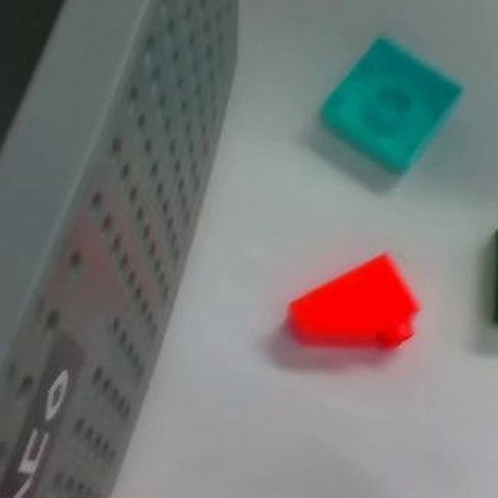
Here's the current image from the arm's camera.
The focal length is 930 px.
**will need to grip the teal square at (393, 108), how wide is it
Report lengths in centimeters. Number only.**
3.3

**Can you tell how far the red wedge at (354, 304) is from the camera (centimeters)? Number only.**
25.5

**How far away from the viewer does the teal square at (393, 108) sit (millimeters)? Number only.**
283

